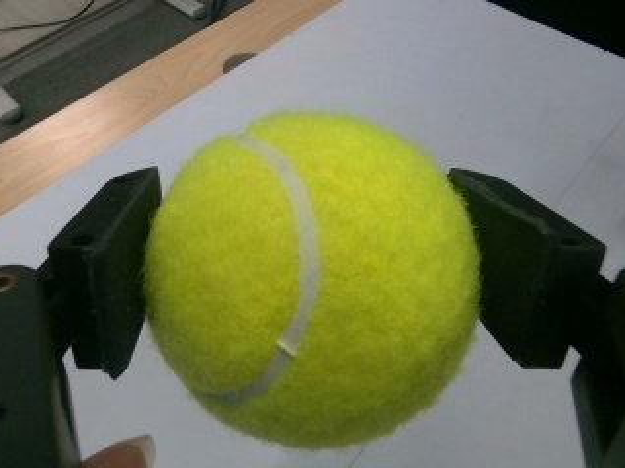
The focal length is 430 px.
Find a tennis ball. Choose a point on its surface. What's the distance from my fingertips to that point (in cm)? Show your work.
Where the fingertips would meet: pixel (294, 215), depth ≈ 10.8 cm
Tennis ball: pixel (311, 285), depth ≈ 7.2 cm
Ahead = object depth − fingertip depth = 7.2 − 10.8 = -3.6 cm
Right of the fingertips ≈ 0.1 cm
Down from the fingertips ≈ 1.3 cm
Straight-line distance = √(ahead² + right² + down²) = √((-3.6)² + 0.1² + 1.3²) = 3.8 cm
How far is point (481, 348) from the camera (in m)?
0.27
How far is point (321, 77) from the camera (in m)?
0.41
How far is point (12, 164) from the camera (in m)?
0.39
